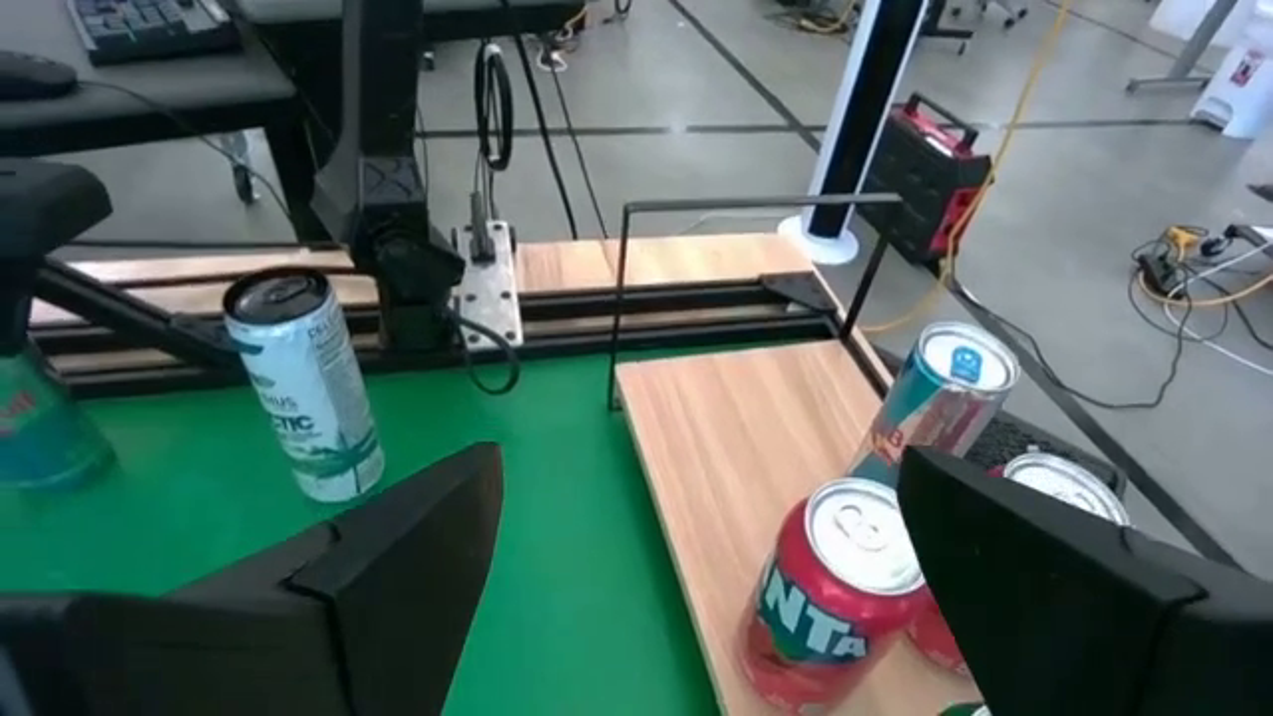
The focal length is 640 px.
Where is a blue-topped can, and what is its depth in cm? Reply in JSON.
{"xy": [961, 370], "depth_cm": 32.5}
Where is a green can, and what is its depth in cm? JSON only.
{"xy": [54, 448], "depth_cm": 39.3}
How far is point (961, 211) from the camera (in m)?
2.139
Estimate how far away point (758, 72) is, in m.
3.681
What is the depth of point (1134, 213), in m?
2.868
